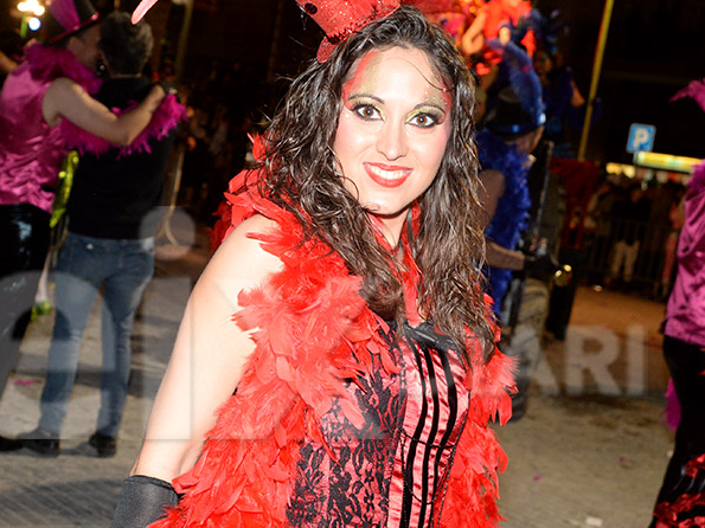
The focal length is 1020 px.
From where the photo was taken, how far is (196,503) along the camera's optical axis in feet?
5.48

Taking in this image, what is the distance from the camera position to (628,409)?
7.92 m

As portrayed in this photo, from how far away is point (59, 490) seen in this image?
4268mm

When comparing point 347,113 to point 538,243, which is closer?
point 347,113

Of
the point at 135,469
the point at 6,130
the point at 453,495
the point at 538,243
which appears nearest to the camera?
the point at 135,469

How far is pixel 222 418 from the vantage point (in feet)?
5.53

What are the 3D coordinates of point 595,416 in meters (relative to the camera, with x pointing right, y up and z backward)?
(1.74, -1.09, -7.47)

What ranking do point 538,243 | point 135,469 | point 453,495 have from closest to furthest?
point 135,469, point 453,495, point 538,243

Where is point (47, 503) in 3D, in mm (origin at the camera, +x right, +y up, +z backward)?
(-1239, -978, -4107)

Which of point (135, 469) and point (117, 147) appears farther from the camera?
point (117, 147)

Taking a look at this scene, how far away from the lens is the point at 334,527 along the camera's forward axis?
1732 millimetres

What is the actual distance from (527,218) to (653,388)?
350 centimetres

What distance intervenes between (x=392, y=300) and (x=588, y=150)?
32.4 metres

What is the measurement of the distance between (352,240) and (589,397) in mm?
6604

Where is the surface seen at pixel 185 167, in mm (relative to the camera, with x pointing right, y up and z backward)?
(-2527, 1461, -15344)

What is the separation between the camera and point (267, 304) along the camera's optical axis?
5.50ft

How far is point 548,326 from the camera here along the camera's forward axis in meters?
10.4

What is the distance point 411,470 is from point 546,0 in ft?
103

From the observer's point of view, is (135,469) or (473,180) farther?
(473,180)

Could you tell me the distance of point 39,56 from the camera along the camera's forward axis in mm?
4371

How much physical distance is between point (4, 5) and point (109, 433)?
25.6 meters

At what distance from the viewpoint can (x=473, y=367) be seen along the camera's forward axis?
2019 millimetres

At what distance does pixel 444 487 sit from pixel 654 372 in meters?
8.20
